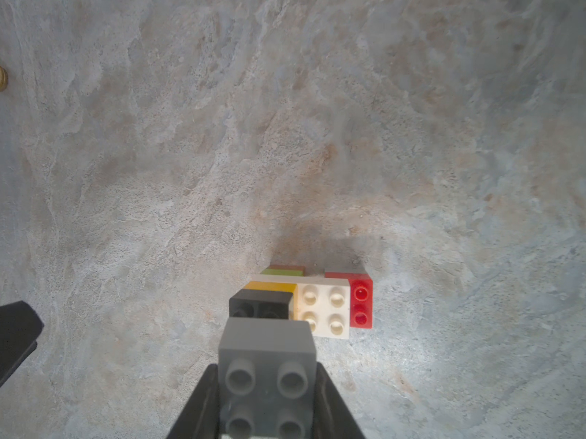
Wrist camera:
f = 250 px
Give me the range from the camera to the spot at <364, 175>. Tell me briefly.
The camera is separated from the spot at <364, 175> by 21.0 centimeters.
How far does the camera sit from the spot at <235, 16>? Tell me briefly.
In camera coordinates, the spot at <235, 16> has a depth of 22.1 centimeters.
How much more remote from the camera is the spot at <37, 162> than the spot at <553, 186>? Tell me briefly.
The spot at <37, 162> is farther from the camera than the spot at <553, 186> by 6.6 centimeters.
